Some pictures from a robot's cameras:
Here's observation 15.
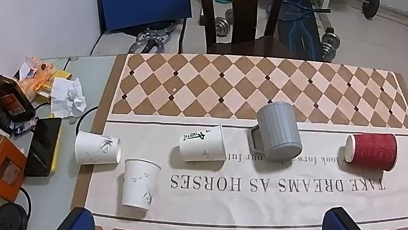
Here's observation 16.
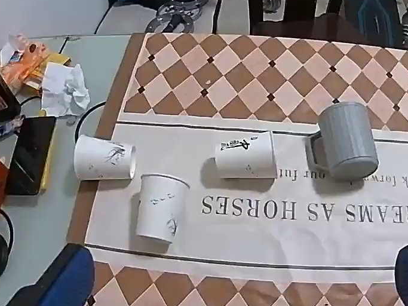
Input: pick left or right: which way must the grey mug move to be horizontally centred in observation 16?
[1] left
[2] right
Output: 1
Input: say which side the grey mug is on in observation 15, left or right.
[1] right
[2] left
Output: 1
